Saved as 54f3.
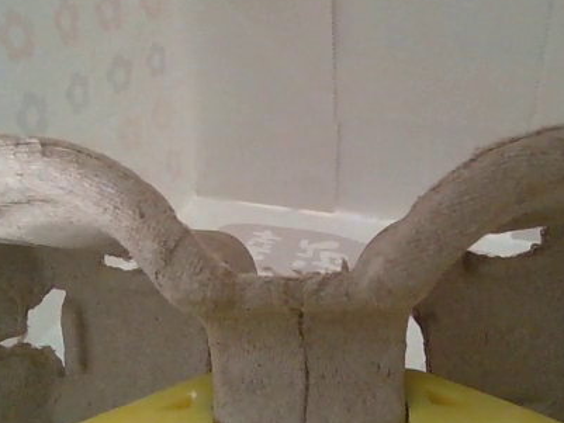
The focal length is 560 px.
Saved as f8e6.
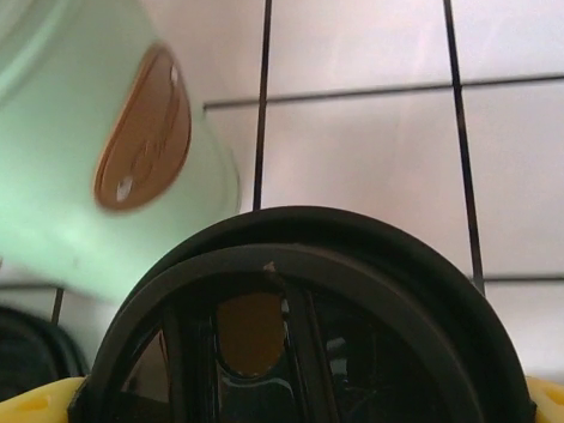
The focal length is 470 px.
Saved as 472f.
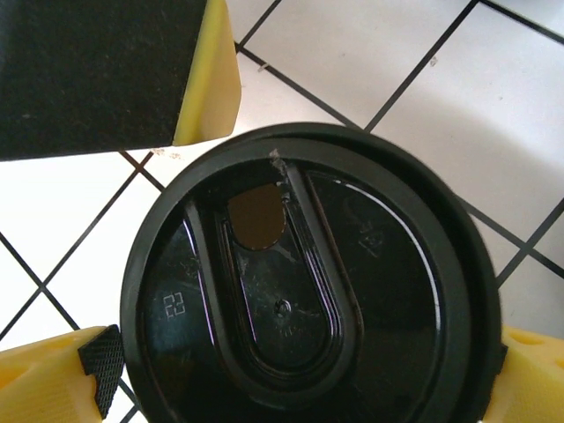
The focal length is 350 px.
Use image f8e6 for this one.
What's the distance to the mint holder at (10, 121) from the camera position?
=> roughly 4.5 in
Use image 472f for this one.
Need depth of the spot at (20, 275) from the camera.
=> roughly 9.0 in
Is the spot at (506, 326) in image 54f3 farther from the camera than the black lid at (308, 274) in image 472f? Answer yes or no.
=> yes
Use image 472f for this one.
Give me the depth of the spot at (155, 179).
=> roughly 8.6 in
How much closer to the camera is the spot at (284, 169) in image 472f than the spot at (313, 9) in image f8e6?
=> 7.6 in
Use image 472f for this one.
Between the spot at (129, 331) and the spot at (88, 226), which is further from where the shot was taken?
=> the spot at (88, 226)
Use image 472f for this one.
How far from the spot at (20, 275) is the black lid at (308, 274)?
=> roughly 9.2 in
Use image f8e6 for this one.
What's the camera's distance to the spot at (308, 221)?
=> roughly 3.6 in
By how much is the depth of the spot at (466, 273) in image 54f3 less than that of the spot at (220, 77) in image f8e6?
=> 6.6 in
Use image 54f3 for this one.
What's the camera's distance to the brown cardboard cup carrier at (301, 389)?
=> roughly 2.9 in
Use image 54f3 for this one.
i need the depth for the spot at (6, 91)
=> roughly 7.8 in
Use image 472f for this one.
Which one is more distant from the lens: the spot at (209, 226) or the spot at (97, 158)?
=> the spot at (97, 158)
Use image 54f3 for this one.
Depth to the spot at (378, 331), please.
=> roughly 2.9 in
